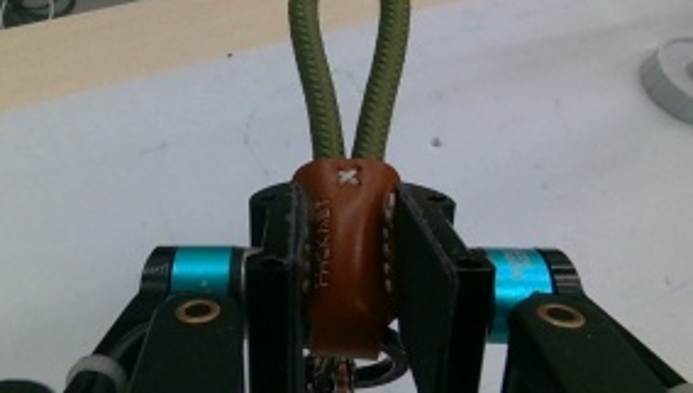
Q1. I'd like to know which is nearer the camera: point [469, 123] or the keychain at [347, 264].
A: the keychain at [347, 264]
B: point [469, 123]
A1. A

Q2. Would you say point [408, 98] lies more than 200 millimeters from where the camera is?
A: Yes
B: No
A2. A

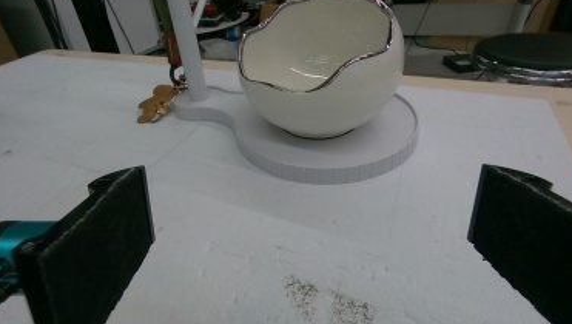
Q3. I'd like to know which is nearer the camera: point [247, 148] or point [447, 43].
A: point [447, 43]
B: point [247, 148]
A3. B

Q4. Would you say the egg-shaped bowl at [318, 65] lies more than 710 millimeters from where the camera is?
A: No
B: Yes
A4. A

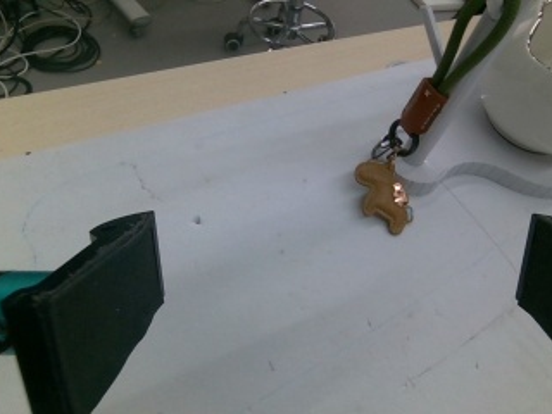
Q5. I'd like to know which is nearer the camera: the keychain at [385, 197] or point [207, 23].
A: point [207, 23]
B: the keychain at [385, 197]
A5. B

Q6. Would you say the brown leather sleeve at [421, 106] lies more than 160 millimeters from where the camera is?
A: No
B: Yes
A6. B

